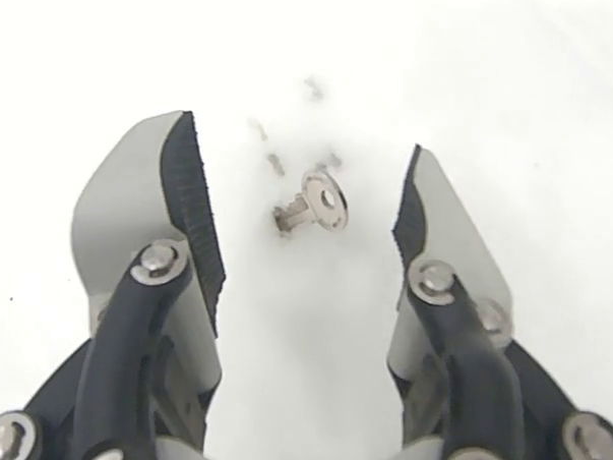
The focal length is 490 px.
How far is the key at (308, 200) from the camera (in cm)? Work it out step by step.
Real span ~ 1.7 cm
Edges: (306, 172), (311, 224)
Span in pixels = sqrt((311 - 306)**2 + (224 - 172)**2) = 52 px
Distance from the camera = focal length * real span / span in pixels = 490 * 1.7 / 52 = 16.0 cm
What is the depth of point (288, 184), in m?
0.163
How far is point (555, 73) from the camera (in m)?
0.155
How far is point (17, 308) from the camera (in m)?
0.173
